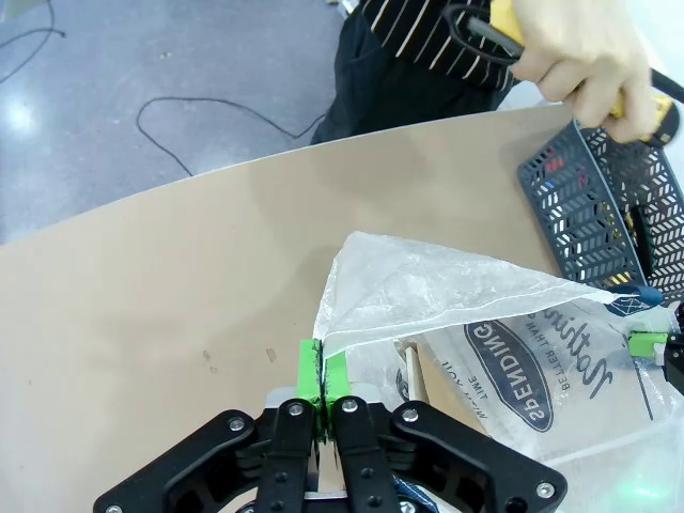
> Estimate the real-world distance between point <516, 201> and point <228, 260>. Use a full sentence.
The distance separating point <516, 201> and point <228, 260> is roughly 14.0in.
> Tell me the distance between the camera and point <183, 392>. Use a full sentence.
From the look of it, point <183, 392> is 12.4in from the camera.
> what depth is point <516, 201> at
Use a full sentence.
The camera is separated from point <516, 201> by 18.1in.
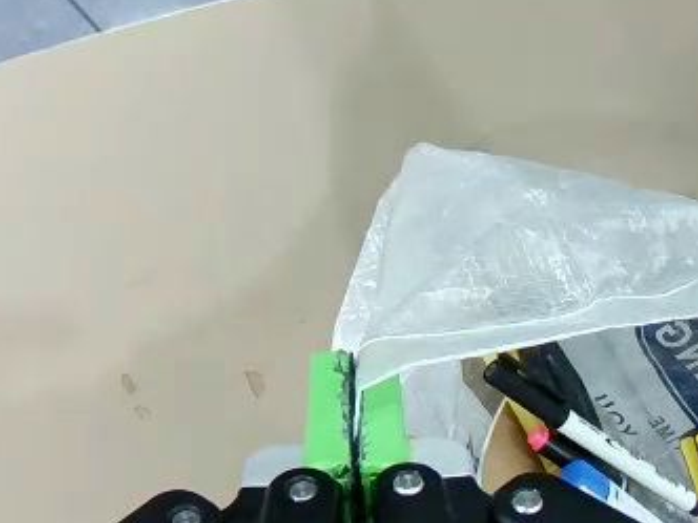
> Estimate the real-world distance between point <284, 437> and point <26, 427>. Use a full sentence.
The distance separating point <284, 437> and point <26, 427> is roughly 4.8in.
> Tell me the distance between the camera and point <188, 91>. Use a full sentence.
From the look of it, point <188, 91> is 14.4in from the camera.
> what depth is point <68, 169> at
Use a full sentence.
The camera is separated from point <68, 169> by 13.7in.
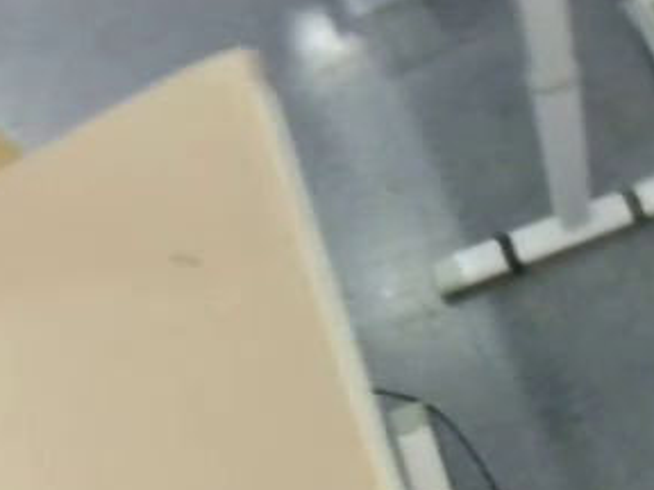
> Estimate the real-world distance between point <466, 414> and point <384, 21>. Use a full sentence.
The distance separating point <466, 414> and point <384, 21> is roughly 35.6in.
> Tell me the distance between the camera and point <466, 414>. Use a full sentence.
From the look of it, point <466, 414> is 50.7in from the camera.
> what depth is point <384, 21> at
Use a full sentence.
The camera is separated from point <384, 21> by 69.6in.
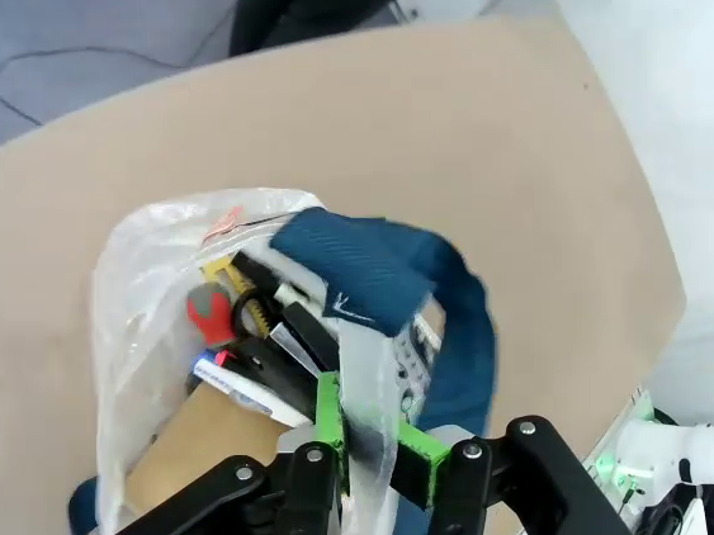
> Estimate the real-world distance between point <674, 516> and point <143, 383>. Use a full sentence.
The distance separating point <674, 516> and point <143, 383> is roughly 40.8in.
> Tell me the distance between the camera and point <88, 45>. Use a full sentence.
From the look of it, point <88, 45> is 46.6in from the camera.
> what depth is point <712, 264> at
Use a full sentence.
The camera is separated from point <712, 264> by 43.4in.
